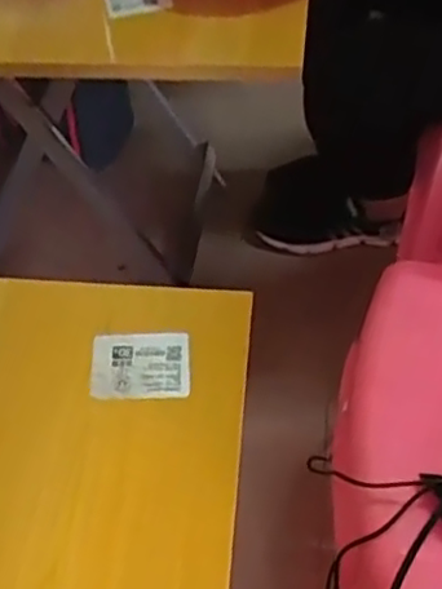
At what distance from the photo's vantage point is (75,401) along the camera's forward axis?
1.472ft

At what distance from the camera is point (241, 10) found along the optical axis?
0.72 m

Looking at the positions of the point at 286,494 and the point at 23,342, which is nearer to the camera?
the point at 23,342

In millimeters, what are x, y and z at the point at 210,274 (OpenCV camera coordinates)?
(-19, -27, 1189)

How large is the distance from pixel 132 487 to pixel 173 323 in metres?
0.12

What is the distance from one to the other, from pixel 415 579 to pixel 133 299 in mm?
296

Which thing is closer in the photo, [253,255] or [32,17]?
[32,17]

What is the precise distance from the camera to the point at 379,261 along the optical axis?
1.25 meters

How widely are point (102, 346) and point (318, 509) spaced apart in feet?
1.80

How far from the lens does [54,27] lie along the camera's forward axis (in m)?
0.84

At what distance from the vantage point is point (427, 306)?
740 mm

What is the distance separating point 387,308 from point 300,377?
319 mm

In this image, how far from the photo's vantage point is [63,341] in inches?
18.81

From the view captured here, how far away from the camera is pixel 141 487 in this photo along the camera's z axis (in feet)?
1.36

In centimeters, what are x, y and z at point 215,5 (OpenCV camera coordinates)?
(-0.8, -24.8, 72.1)

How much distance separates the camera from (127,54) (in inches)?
31.56

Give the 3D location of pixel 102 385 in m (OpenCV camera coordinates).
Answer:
(-0.071, 0.055, 0.457)

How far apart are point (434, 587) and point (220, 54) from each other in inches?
19.65

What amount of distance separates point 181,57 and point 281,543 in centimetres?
54.5

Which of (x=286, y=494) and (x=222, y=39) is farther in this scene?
(x=286, y=494)

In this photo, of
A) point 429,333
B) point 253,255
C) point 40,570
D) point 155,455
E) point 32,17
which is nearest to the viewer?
point 40,570

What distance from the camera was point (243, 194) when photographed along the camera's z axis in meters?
1.36

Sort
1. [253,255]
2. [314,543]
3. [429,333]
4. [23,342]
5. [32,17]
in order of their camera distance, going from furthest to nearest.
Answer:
1. [253,255]
2. [314,543]
3. [32,17]
4. [429,333]
5. [23,342]
